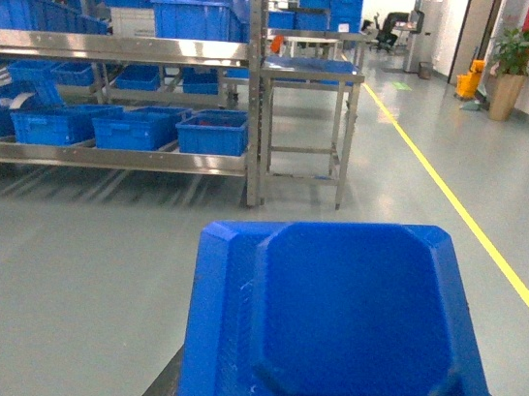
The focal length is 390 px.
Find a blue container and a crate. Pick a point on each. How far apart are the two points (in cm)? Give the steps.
Blue container: at (178, 18), depth ≈ 174.8 cm
Crate: at (217, 133), depth ≈ 203.7 cm
Gap in the image plane ≈ 45.6 cm
Depth gap = 203.7 - 174.8 = 28.9 cm
Distance = sqrt(gap in the image plane^2 + depth gap^2) = sqrt(45.6^2 + 28.9^2) = 54.0 cm
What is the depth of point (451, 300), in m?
0.065
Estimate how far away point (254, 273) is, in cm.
6.3
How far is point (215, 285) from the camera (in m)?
0.066
